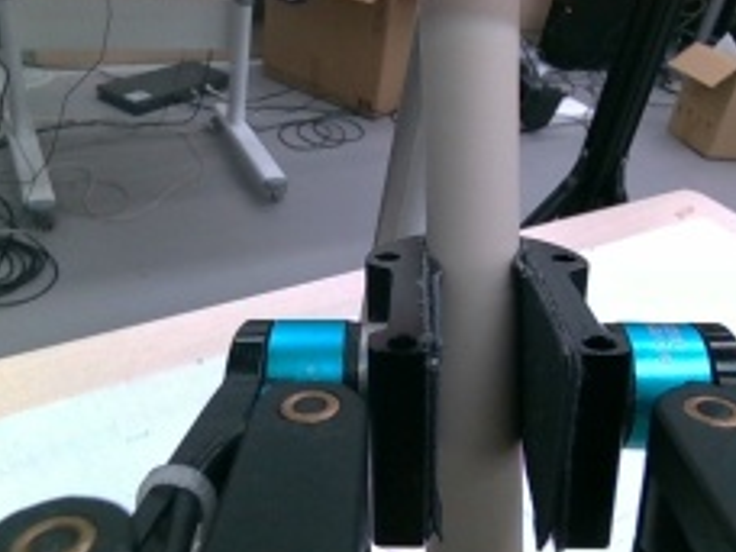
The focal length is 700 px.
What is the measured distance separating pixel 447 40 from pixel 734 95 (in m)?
2.886

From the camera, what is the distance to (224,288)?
1.619 meters

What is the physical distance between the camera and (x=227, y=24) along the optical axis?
202.1 cm

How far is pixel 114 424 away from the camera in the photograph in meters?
0.431

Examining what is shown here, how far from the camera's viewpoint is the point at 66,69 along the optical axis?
247.0cm

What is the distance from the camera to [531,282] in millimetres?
95

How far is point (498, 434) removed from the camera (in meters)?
0.101

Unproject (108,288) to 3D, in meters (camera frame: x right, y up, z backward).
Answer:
(-0.567, -0.028, -1.564)

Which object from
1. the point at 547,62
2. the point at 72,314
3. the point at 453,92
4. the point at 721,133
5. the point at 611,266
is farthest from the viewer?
the point at 547,62

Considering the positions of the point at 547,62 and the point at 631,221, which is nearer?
the point at 631,221

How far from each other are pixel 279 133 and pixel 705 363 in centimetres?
231.8

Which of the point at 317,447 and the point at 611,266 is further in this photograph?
the point at 611,266

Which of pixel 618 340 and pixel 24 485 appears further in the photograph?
pixel 24 485

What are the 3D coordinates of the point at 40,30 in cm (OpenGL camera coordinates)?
(-82.8, 62.2, -180.0)

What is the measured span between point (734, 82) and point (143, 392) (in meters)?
2.696

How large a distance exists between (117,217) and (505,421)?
71.47 inches

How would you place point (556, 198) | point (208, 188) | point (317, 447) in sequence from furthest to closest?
point (208, 188)
point (556, 198)
point (317, 447)

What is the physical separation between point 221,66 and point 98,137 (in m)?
0.636

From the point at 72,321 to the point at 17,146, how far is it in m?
0.614

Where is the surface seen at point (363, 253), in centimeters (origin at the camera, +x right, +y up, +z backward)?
(-1.0, 5.9, -181.2)

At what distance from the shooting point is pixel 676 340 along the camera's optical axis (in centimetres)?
8.1

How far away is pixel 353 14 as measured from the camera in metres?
2.370

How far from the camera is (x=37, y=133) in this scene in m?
2.062
